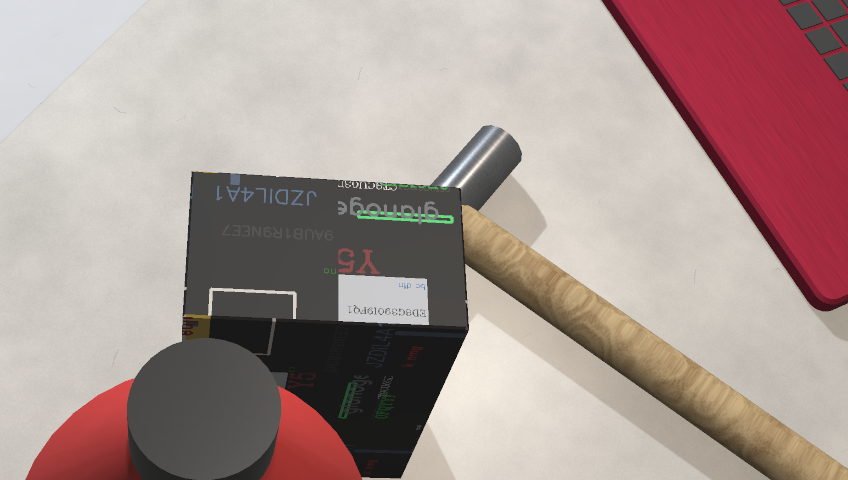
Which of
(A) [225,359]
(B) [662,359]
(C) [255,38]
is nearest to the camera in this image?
(A) [225,359]

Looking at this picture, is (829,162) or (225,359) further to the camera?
(829,162)

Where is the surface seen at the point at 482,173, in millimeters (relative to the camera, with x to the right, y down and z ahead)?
(29, -33, 644)

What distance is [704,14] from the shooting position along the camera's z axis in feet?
2.43

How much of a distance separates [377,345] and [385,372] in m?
0.02

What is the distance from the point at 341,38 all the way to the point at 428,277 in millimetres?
276

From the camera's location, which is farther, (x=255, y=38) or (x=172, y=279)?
(x=255, y=38)

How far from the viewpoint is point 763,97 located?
0.72 m

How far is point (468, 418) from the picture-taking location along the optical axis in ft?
1.98

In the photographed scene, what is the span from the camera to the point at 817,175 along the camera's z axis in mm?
697

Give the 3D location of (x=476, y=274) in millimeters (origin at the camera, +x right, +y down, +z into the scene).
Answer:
(26, 17, 644)

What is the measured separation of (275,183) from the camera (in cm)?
46.9

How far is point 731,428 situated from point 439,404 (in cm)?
13.5

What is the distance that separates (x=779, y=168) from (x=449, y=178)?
18.6 centimetres

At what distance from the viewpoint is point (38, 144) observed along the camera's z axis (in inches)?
25.12

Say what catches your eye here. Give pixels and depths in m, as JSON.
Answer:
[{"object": "hammer", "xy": [617, 327], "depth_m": 0.613}]

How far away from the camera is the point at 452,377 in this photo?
2.014 feet

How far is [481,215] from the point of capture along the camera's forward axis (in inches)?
24.96
